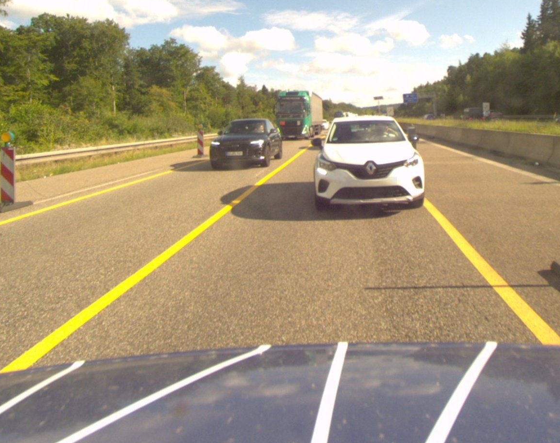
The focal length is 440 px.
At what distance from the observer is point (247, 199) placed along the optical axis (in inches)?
386

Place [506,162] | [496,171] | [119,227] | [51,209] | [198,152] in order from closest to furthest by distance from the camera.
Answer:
[119,227]
[51,209]
[496,171]
[506,162]
[198,152]

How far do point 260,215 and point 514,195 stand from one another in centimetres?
487

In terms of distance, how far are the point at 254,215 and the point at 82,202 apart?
4460mm

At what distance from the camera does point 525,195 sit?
8082 millimetres

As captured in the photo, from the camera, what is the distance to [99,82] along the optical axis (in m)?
79.0

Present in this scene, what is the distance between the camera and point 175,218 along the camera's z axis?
27.4 ft

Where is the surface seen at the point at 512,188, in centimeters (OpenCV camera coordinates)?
(500, -66, 884)

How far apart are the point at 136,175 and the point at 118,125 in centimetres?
2626

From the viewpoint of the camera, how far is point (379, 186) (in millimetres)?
6682

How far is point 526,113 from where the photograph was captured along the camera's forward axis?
6360cm

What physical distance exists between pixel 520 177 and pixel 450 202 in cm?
358

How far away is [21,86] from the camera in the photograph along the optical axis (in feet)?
221

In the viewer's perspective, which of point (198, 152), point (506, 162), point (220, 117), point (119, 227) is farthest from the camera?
point (220, 117)

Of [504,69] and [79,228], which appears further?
[504,69]

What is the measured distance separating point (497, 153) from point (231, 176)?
982cm

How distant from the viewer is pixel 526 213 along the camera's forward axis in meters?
6.74

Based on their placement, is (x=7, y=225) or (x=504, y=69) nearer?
(x=7, y=225)

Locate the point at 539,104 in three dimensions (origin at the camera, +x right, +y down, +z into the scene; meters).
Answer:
(37.73, -16.29, 56.87)

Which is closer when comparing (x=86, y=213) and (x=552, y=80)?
(x=86, y=213)

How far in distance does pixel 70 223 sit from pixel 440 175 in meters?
8.43

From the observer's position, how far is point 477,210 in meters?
7.09

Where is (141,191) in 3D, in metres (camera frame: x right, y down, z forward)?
(-3.33, -0.84, 11.69)
